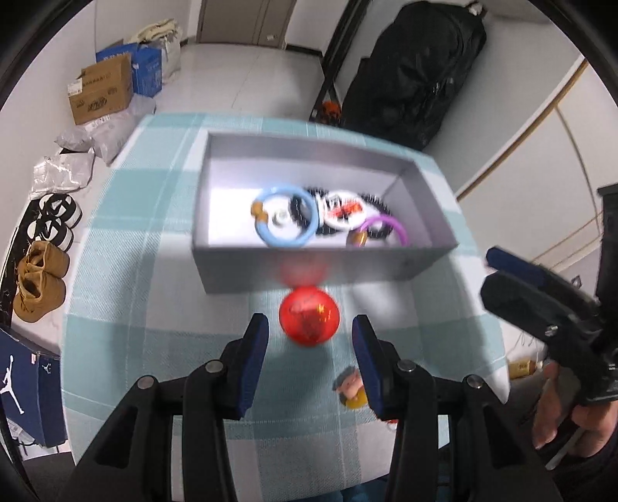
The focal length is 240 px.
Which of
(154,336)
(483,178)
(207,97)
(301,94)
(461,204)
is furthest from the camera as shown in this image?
(301,94)

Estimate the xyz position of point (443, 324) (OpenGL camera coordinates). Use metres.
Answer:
(0.131, -0.059, -0.198)

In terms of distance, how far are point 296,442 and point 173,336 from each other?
0.107 metres

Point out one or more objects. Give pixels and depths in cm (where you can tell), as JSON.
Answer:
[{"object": "grey open box", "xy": [216, 267], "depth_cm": 11.9}, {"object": "purple ring", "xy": [381, 228]}, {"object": "small figure keychain", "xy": [352, 390], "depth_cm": 13.5}, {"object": "black bag", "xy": [410, 73], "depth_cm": 30.2}, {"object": "blue ring", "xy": [285, 221]}, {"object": "white badge", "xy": [344, 212], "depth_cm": 19.9}]

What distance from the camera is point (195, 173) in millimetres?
194

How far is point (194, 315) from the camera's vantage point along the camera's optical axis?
0.144 m

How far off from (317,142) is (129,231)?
0.166 metres

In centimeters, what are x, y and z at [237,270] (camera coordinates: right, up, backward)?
(-3.9, -0.4, -12.7)

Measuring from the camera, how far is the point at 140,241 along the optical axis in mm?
151

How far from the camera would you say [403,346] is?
6.96 inches

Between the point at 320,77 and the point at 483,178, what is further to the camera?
the point at 320,77

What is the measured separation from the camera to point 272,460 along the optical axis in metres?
0.114

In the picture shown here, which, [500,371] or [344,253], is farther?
[500,371]

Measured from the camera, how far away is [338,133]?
0.946ft

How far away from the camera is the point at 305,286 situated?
17.0cm

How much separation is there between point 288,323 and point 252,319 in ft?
0.168

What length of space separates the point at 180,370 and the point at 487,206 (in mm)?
611

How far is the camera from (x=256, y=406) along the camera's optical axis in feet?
0.425
